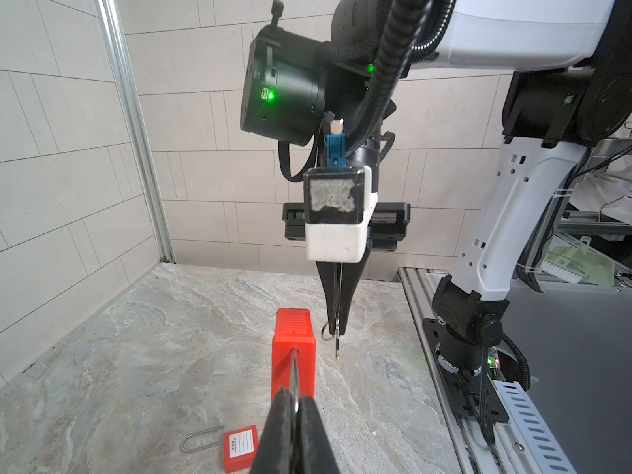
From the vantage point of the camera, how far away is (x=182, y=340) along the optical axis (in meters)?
0.507

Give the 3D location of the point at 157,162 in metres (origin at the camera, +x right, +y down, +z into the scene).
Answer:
(-0.463, -0.201, 0.735)

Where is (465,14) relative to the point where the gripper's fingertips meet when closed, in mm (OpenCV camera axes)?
(125, -216, 139)

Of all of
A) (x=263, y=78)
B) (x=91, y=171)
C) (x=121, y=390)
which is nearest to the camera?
(x=263, y=78)

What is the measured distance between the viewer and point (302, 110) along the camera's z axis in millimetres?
215

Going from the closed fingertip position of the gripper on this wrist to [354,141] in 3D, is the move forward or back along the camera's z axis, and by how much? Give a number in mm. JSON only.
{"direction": "forward", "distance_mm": 56}

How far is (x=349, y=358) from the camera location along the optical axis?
19.16 inches

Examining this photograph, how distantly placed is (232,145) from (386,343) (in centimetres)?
58.5

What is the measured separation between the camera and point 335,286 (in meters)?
0.218

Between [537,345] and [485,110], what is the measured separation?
0.460 m

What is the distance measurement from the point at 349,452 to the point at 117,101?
86.3 centimetres

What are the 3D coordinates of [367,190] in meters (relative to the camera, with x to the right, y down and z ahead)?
(0.026, -0.022, 0.145)

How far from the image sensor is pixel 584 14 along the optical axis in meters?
0.268

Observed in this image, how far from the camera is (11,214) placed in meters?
0.423

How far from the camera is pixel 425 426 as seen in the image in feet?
1.271

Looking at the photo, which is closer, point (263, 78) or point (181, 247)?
point (263, 78)

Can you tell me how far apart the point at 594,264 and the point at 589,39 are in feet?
2.359

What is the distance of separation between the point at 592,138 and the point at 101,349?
78.9 cm

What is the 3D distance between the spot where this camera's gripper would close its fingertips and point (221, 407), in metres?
0.382

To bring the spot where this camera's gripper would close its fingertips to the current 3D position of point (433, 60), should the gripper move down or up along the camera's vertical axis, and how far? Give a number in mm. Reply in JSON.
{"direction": "up", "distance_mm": 190}

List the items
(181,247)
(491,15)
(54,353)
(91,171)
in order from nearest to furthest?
(491,15) < (54,353) < (91,171) < (181,247)

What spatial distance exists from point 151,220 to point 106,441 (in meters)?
0.583

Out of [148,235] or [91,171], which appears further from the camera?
[148,235]

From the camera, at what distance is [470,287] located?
39.9cm

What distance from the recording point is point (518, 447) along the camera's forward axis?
36.3cm

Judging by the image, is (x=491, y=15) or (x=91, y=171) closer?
(x=491, y=15)

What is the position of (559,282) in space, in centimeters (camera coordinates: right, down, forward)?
(59.7, 10.9, 72.3)
